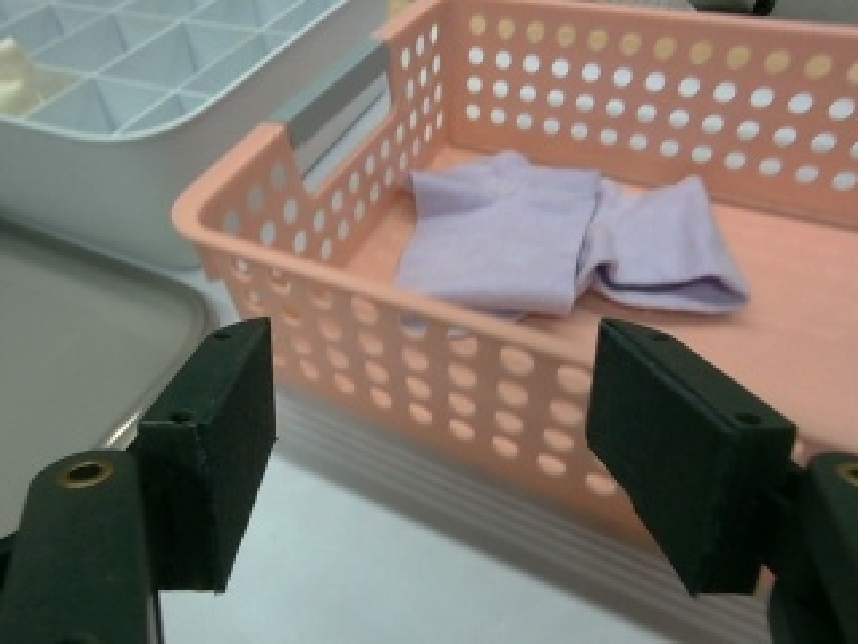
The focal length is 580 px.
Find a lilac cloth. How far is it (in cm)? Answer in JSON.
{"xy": [534, 234], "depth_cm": 26.2}
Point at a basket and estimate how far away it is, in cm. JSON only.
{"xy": [792, 111], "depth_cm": 25.2}
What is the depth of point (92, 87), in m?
0.324
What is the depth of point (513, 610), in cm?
17.4
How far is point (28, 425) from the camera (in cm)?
23.4
